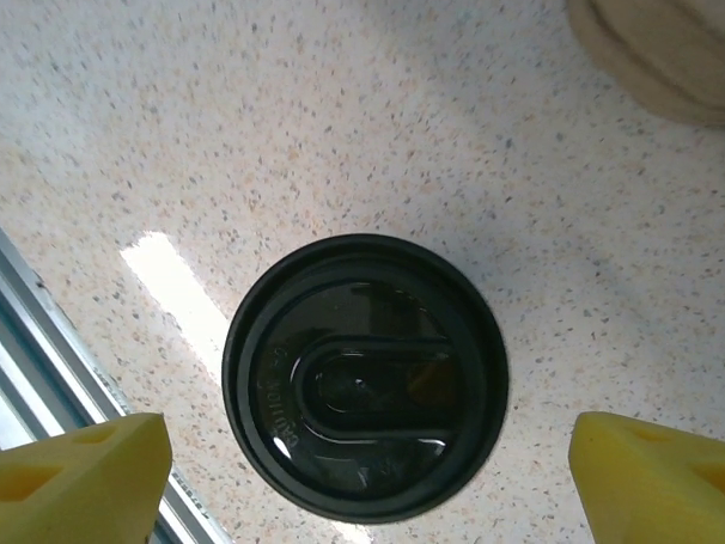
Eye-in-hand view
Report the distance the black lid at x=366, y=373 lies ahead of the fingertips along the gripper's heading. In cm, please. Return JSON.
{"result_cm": 3.8}
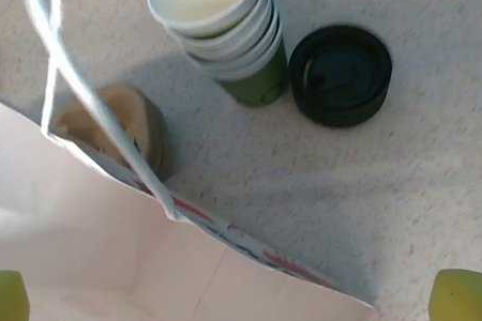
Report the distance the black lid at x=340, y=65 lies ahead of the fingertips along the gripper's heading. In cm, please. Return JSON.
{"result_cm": 31.0}
